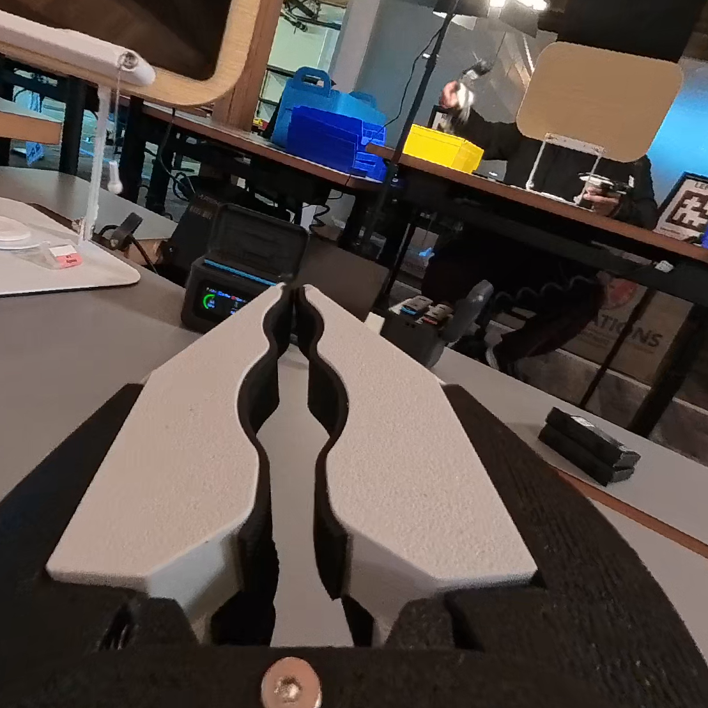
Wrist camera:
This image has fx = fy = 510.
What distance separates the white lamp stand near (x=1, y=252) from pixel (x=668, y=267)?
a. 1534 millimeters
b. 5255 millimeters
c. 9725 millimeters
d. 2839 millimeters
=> a
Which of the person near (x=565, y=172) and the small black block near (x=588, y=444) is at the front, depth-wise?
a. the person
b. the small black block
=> b
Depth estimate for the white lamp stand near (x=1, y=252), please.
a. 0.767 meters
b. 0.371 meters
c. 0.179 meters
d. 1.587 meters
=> b
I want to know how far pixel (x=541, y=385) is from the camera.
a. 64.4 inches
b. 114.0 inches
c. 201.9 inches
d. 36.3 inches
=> b
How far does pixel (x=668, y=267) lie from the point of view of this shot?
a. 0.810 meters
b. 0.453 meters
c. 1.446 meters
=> c
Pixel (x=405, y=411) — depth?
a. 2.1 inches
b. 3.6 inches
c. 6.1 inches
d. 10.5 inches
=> b
